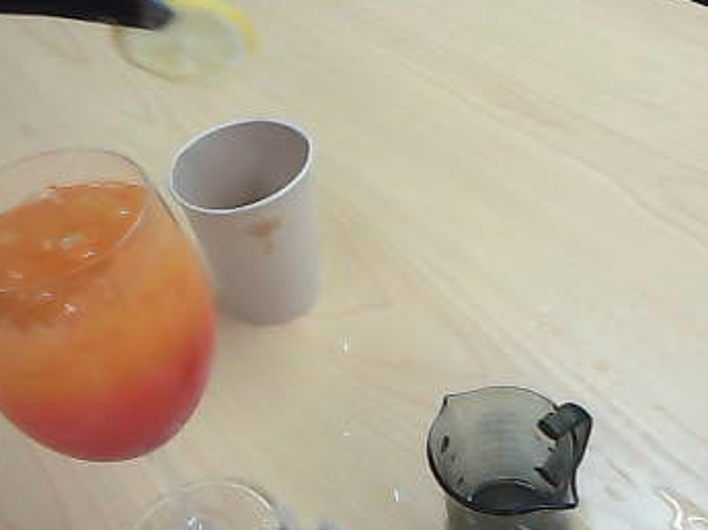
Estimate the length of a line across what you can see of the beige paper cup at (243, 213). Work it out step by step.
Actual size ~ 10.7 cm
Endpoints: (239, 122), (248, 319)
Size in the image = sqrt((248 - 239)**2 + (319 - 122)**2) = 197 px
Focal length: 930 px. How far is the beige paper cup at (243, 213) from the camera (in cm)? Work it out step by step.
Distance = focal length * actual size / size in the image = 930 * 10.7 / 197 = 50.5 cm
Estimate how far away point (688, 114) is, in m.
0.619
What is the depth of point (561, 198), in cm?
56.7
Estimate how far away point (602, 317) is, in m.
0.491
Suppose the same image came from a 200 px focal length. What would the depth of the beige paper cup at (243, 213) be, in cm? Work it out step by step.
Distance = focal length * actual size / size in the image = 200 * 10.7 / 197 = 10.9 cm
